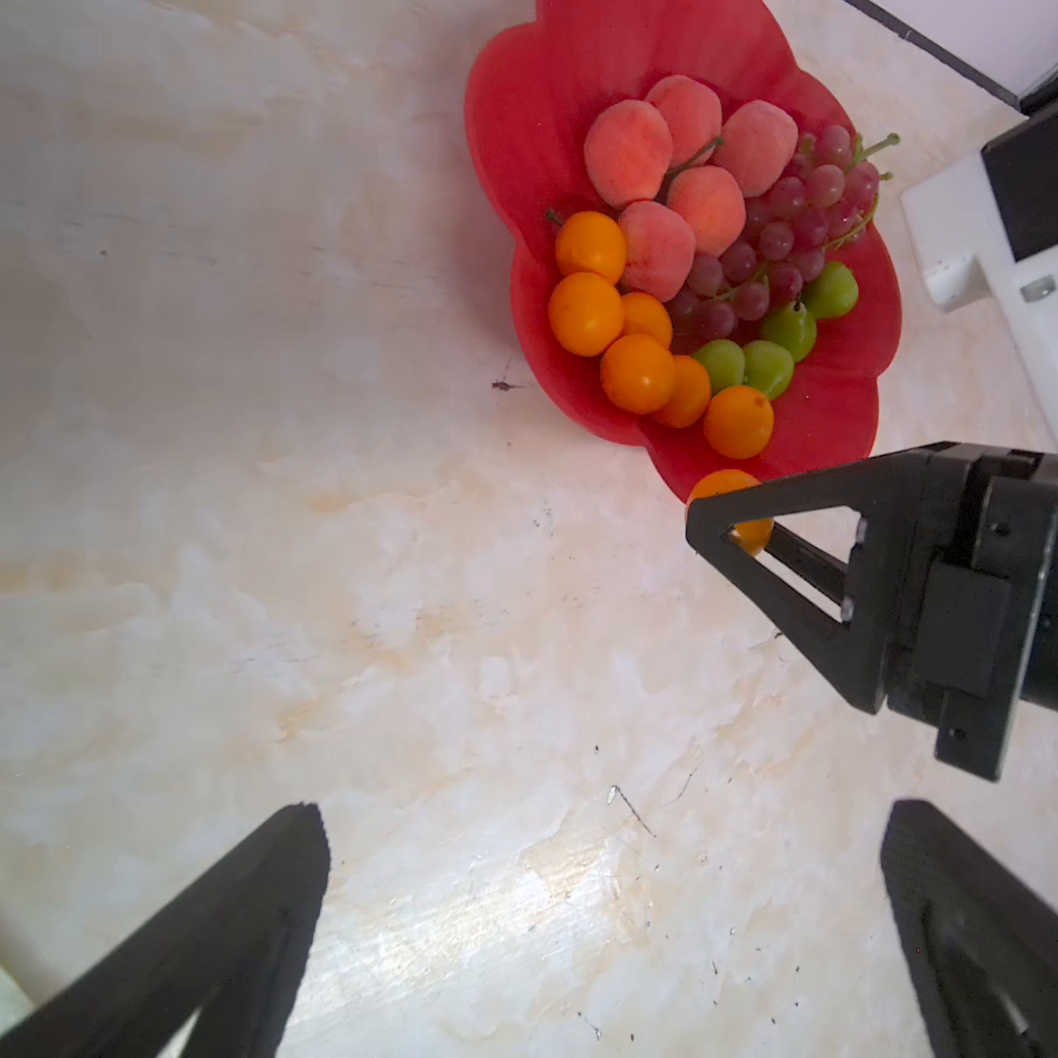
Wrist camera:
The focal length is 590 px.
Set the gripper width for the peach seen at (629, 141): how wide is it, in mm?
It's about 40 millimetres across.
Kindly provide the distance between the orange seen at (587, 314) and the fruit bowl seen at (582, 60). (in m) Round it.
Roughly 0.12 metres.
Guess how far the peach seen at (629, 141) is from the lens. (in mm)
About 265 millimetres.
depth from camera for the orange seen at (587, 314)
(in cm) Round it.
The orange seen at (587, 314) sits about 25 centimetres away.
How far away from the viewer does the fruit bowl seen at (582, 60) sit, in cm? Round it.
Approximately 27 centimetres.
